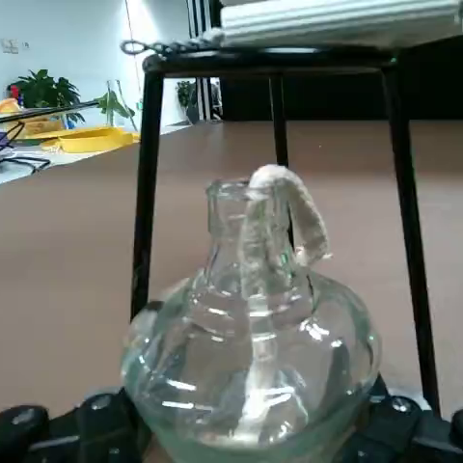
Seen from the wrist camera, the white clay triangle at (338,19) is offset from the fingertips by 22 mm to the right.
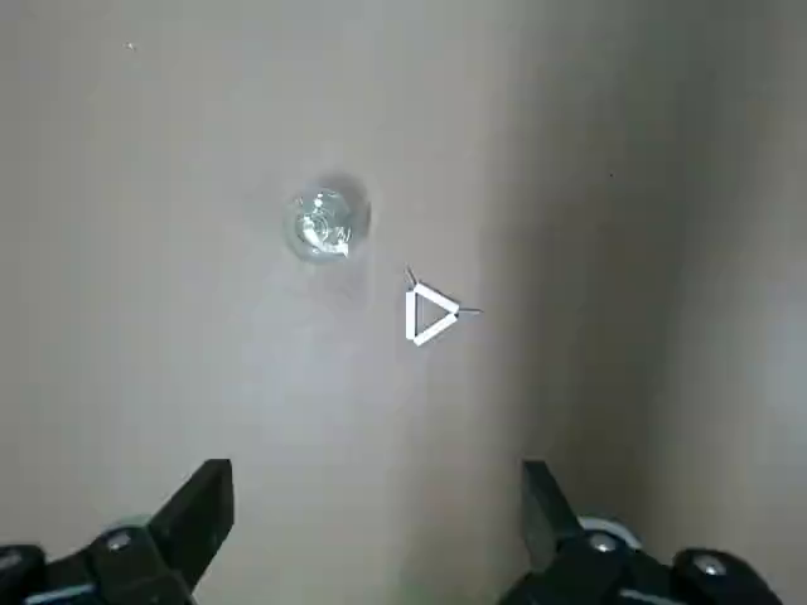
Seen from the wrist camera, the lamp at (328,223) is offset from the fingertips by 87 mm to the left.
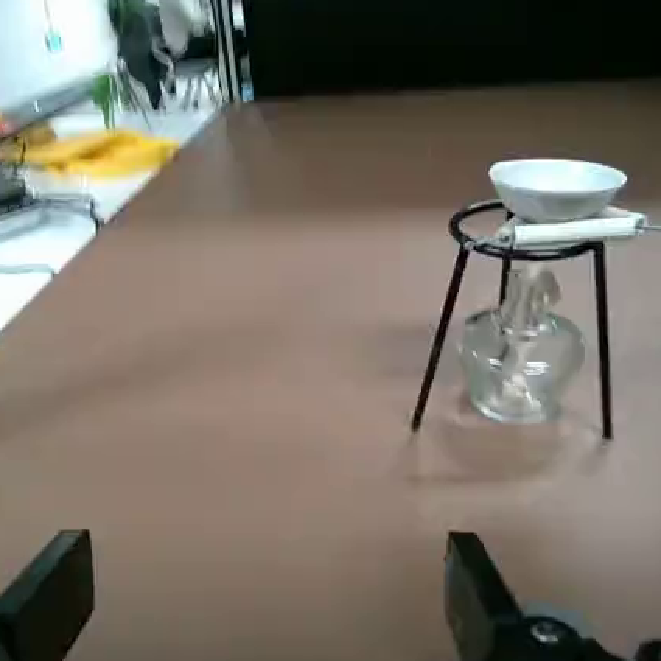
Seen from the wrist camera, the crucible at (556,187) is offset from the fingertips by 129 mm to the right.
